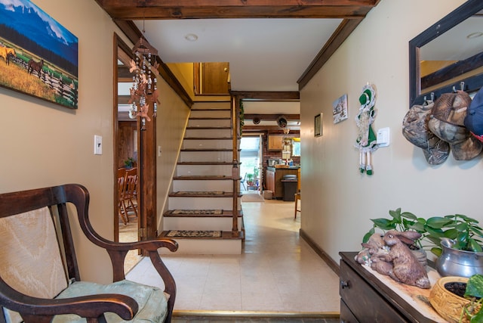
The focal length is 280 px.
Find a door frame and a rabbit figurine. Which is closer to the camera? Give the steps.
Door frame: pixel (143, 161), depth ≈ 263.2 cm
Rabbit figurine: pixel (405, 259), depth ≈ 111.3 cm
Comparison: 111.3 < 263.2
Closer to the camera: rabbit figurine
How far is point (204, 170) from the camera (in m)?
3.52
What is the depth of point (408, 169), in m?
1.48
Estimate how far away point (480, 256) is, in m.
1.03
